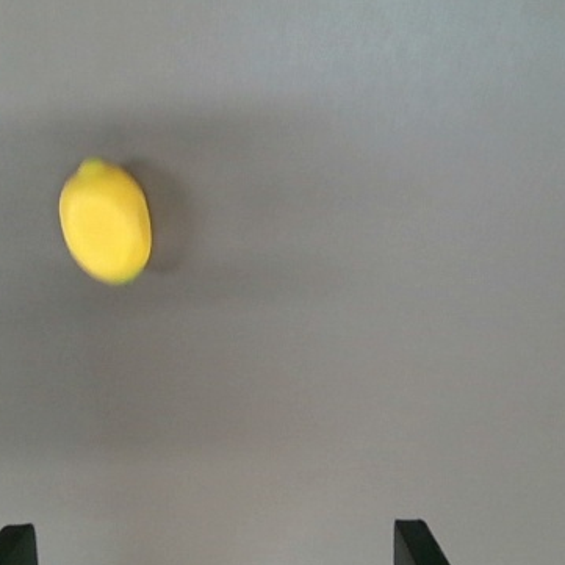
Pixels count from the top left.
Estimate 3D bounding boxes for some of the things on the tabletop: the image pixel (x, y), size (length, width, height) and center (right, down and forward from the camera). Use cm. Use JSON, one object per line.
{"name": "yellow lemon", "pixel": [104, 212], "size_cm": [8.4, 5.9, 5.5], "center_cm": [-12.6, -4.7, 44.8]}

